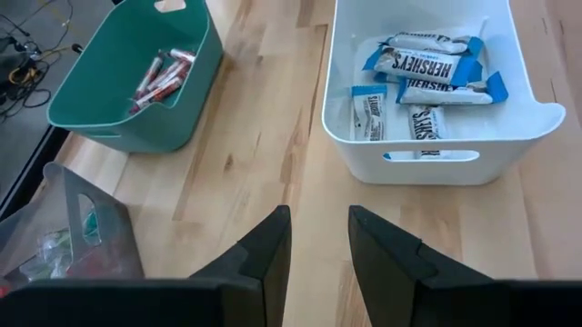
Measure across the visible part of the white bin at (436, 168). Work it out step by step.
Real size: about 13.8 cm
Opposite edges: (325, 92), (532, 92)
Size in the image = 532 - 325 = 207 px
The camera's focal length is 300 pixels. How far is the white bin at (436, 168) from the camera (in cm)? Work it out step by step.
Distance = focal length * real size / size in the image = 300 * 13.8 / 207 = 20.0 cm
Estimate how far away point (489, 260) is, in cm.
20.5
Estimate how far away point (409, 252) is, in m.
0.07
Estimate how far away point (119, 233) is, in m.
0.28
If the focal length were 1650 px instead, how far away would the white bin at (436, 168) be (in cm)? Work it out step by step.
Distance = focal length * real size / size in the image = 1650 * 13.8 / 207 = 110.0 cm
